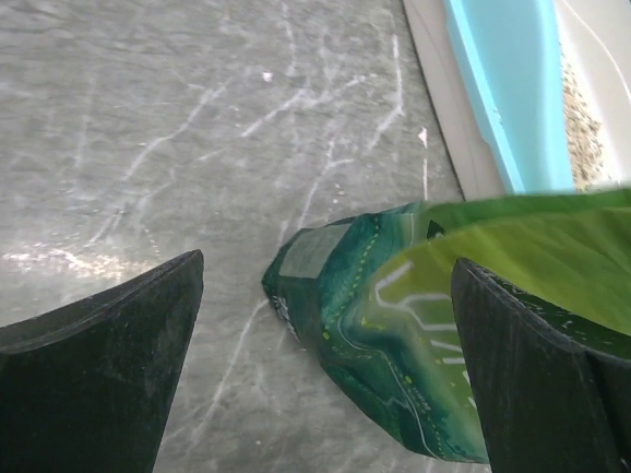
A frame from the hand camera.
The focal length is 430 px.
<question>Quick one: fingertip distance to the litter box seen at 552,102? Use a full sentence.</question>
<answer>The litter box seen at 552,102 sits 29.4 cm from the gripper's fingertips.</answer>
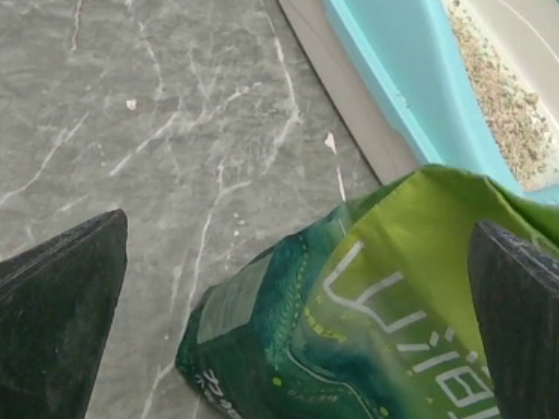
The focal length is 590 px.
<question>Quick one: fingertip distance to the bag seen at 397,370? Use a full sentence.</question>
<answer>The bag seen at 397,370 sits 11.5 cm from the gripper's fingertips.</answer>
